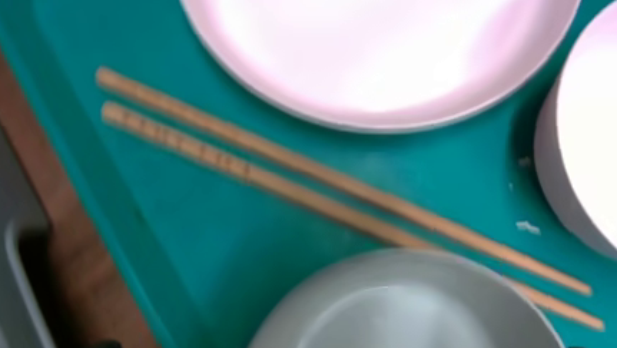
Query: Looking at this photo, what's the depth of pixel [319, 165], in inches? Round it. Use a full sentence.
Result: Measured from the camera, pixel [319, 165] is 8 inches away.
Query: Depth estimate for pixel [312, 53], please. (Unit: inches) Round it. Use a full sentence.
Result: The z-distance from the camera to pixel [312, 53] is 9 inches.
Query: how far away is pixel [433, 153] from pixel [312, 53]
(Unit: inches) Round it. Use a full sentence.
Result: distance from pixel [312, 53] to pixel [433, 153] is roughly 3 inches
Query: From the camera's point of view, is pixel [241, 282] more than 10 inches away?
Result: No
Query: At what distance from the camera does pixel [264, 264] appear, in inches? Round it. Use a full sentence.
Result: The camera sees pixel [264, 264] at a depth of 8 inches.
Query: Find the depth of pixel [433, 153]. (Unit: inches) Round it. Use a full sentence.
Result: The depth of pixel [433, 153] is 8 inches.
